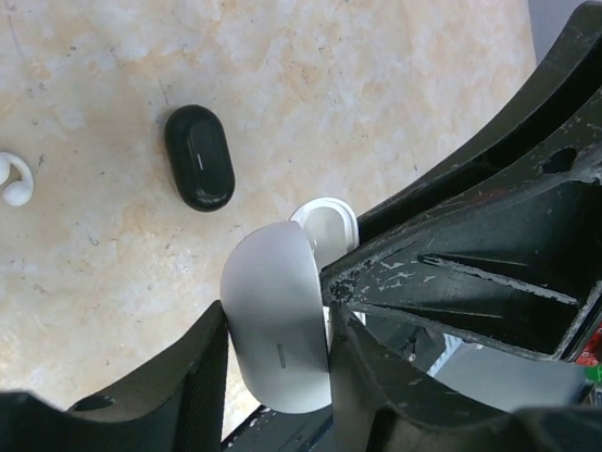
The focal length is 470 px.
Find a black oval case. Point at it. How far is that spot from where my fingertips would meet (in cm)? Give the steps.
Where the fingertips would meet: at (280, 314), depth ≈ 14.9 cm
Black oval case: at (193, 133), depth ≈ 28.4 cm
Ahead = object depth - fingertip depth = 28.4 - 14.9 = 13.5 cm
Right of the fingertips ≈ -5.2 cm
Down from the fingertips ≈ -9.2 cm
Distance = √(ahead² + right² + down²) = √(13.5² + (-5.2)² + (-9.2)²) = 17.1 cm
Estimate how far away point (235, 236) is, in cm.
33.8
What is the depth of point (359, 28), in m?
0.392
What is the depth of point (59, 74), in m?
0.255
